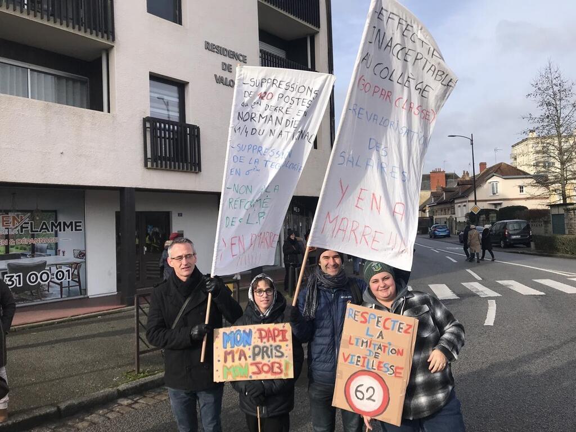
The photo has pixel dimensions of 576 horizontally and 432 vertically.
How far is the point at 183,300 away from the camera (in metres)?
3.27

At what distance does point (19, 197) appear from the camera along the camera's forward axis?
34.4 ft

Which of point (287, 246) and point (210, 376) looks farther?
point (287, 246)

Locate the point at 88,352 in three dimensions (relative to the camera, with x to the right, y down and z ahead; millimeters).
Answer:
(-3064, 2096, 6961)

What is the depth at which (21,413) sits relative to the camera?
4625mm

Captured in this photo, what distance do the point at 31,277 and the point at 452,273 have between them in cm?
1330

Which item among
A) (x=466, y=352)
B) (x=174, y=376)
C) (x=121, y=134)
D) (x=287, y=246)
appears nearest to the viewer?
(x=174, y=376)

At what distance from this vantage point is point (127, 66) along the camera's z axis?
424 inches

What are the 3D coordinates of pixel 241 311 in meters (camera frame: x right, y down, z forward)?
(-0.36, 0.74, 3.49)

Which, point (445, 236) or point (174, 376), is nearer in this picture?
point (174, 376)

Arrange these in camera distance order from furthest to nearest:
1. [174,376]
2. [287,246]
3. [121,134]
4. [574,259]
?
[574,259]
[287,246]
[121,134]
[174,376]

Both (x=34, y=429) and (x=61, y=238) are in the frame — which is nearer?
(x=34, y=429)

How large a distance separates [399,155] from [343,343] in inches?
56.9

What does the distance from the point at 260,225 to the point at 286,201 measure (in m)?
0.34

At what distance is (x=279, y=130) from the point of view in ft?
13.4

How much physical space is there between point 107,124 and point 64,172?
1.52 meters

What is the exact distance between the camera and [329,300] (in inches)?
128

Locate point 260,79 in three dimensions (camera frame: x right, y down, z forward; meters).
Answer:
(-0.25, -1.22, 4.02)

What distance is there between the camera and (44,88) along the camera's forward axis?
10898 millimetres

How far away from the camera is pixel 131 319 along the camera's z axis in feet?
30.3

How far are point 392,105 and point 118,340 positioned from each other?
633cm

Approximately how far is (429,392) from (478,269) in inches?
618

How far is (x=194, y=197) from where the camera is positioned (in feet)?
47.4
